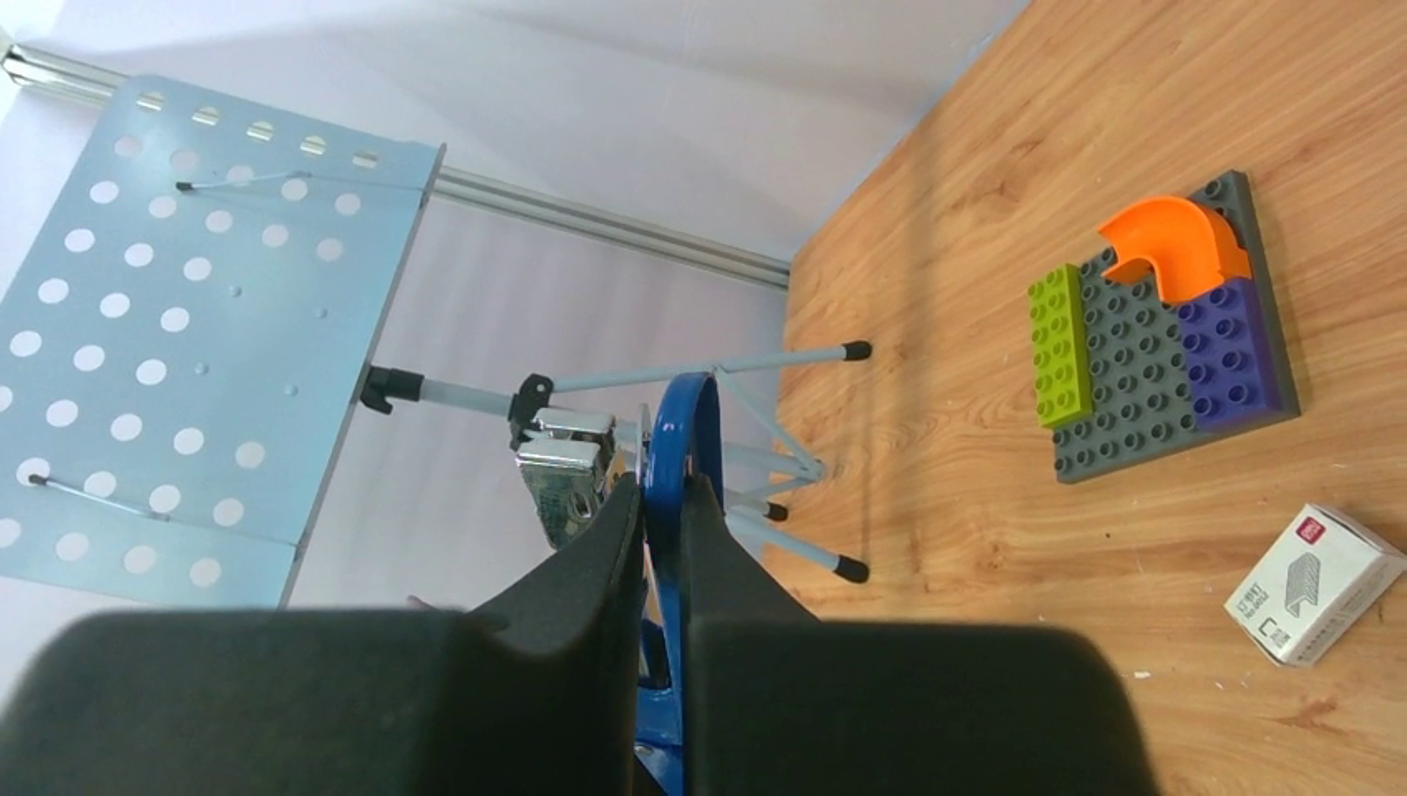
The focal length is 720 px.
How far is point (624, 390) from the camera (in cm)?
91.1
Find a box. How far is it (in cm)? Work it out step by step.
Pixel: (1331, 564)
Edges: (1257, 642), (1363, 528)
Apparent span = sqrt((1363 - 1257)^2 + (642 - 528)^2) = 156 px
True span ≈ 5.7 cm
Distance = focal length * true span / apparent span = 720 * 5.7 / 156 = 26.3 cm
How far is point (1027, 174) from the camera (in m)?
0.510
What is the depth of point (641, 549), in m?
0.102
